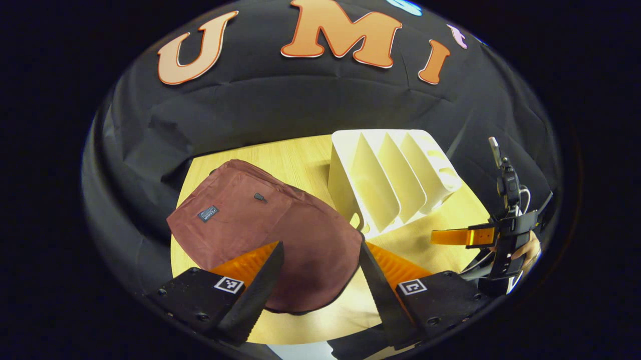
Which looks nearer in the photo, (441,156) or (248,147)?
(441,156)

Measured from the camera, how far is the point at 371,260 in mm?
105

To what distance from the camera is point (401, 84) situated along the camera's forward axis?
449 mm

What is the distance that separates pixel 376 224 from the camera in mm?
386

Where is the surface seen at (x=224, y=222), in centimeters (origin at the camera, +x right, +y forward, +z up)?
(-21.4, 30.7, -10.0)

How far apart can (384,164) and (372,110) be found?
0.305 metres

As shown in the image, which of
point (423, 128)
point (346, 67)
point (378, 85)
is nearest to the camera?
point (346, 67)

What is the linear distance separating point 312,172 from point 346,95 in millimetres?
334

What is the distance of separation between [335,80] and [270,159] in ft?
1.258

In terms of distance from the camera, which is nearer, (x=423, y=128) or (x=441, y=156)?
(x=441, y=156)

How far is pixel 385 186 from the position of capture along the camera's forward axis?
32.6 cm

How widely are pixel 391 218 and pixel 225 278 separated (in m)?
0.338

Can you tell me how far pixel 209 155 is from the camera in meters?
0.542

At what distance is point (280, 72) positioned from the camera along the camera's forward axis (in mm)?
345

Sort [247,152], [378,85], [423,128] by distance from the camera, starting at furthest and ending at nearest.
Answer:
[423,128] → [247,152] → [378,85]

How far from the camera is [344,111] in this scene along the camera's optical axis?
549 mm

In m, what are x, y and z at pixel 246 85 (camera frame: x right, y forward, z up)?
(-0.215, 0.350, 0.325)

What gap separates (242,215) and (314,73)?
487 mm

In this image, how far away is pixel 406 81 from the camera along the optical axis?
0.429 m

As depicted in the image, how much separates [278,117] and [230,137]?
199mm

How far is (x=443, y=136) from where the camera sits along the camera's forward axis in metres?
0.822

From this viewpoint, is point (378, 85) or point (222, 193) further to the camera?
point (378, 85)

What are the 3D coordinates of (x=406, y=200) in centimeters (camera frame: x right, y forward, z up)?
(22.6, 36.9, -4.9)
